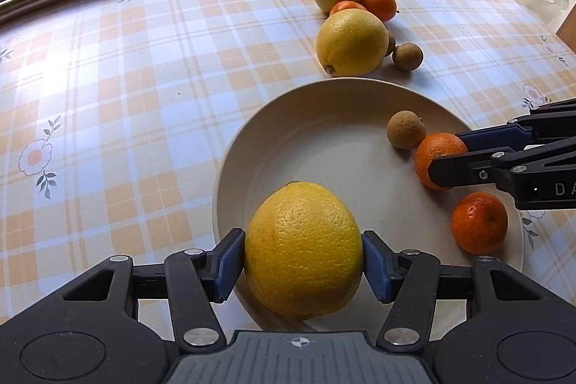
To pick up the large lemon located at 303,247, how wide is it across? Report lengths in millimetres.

45 millimetres.

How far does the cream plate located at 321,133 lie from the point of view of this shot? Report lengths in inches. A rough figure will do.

9 inches.

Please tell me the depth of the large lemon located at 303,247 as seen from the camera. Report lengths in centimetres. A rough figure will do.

12 centimetres.

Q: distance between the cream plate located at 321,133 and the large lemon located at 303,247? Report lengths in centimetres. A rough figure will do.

13 centimetres.

